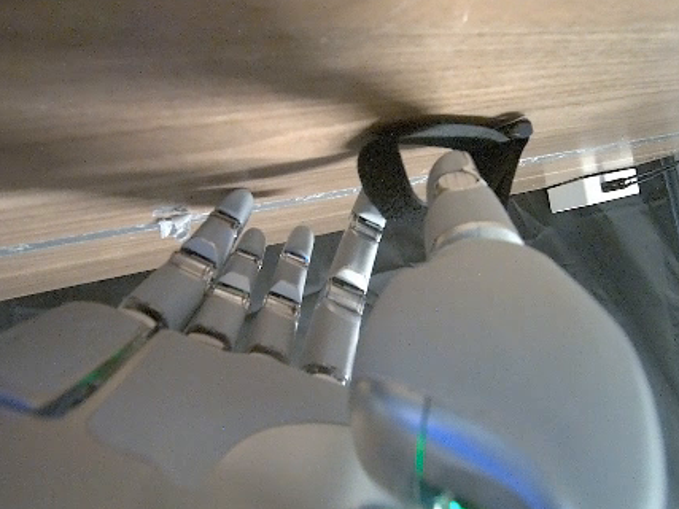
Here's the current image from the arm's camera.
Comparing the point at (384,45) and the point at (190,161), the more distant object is the point at (190,161).
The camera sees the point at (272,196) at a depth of 21 cm.
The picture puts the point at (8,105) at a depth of 7 cm.
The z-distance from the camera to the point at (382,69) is 10 cm.
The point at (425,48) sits 10 cm from the camera.
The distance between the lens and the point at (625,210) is 80 cm.
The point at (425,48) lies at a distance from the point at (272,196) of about 13 cm.
